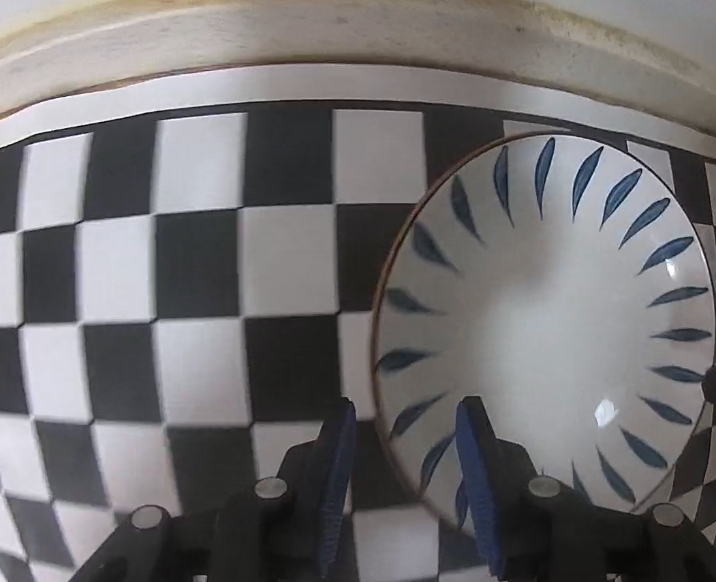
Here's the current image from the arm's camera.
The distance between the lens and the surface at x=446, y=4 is 0.150m.
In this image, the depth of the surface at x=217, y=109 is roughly 0.177m.
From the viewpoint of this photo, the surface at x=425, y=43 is 0.172m away.
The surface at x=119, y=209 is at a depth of 0.171m.
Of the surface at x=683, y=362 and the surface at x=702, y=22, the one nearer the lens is the surface at x=702, y=22.
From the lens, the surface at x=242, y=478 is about 0.171m away.
